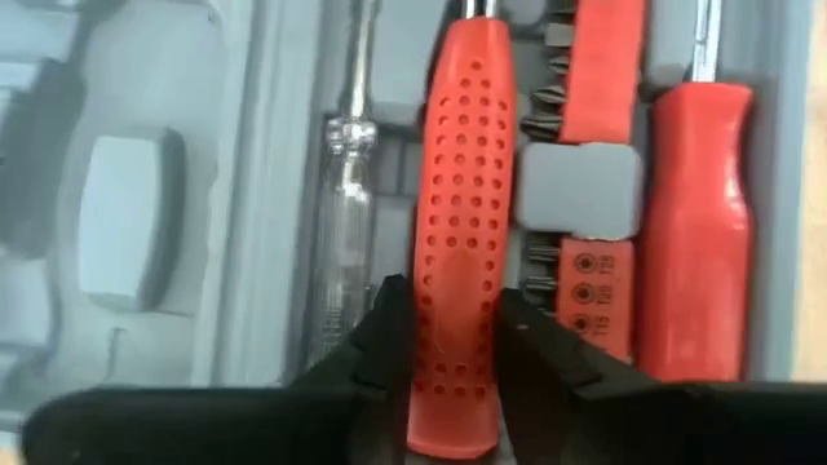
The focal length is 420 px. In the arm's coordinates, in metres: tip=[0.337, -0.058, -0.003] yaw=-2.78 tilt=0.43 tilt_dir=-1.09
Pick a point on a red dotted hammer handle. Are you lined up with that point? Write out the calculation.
Red dotted hammer handle: pixel (461, 246)
Where the gripper would land: (455, 309)
Gap right in the picture ≈ 0.001 m
Gap up in the picture ≈ 0.017 m
Picture right, in the arm's axes = (cos(yaw), sin(yaw)) = (cos(-2.78), sin(-2.78)) = (-0.935, -0.354)
Picture up, in the arm's axes = (-sin(yaw), cos(yaw)) = (0.354, -0.935)
Move = gap right · picture right + gap up · picture up = 0.001 · (-0.935, -0.354) + 0.017 · (0.354, -0.935) = (0.005, -0.016) m
Goal = tip + move = (0.337, -0.058) + (0.005, -0.016) = (0.342, -0.074) m
Distance to move = √(0.005² + (-0.016)²) = 0.017 m
Lined up (within 0.02 m)? 0.017 < 0.02, so yes
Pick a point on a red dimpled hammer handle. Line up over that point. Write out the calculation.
Red dimpled hammer handle: pixel (459, 220)
Where the gripper would land: (455, 309)
Gap right in the picture ≈ 0.000 m
Gap up in the picture ≈ 0.022 m
Picture right, in the arm's axes = (cos(yaw), sin(yaw)) = (cos(-2.78), sin(-2.78)) = (-0.935, -0.354)
Picture up, in the arm's axes = (-sin(yaw), cos(yaw)) = (0.354, -0.935)
Move = gap right · picture right + gap up · picture up = 0.000 · (-0.935, -0.354) + 0.022 · (0.354, -0.935) = (0.008, -0.021) m
Goal = tip + move = (0.337, -0.058) + (0.008, -0.021) = (0.345, -0.079) m
Distance to move = √(0.008² + (-0.021)²) = 0.022 m
Lined up before the move (within 0.02 m)? 0.022 ≥ 0.02, so no
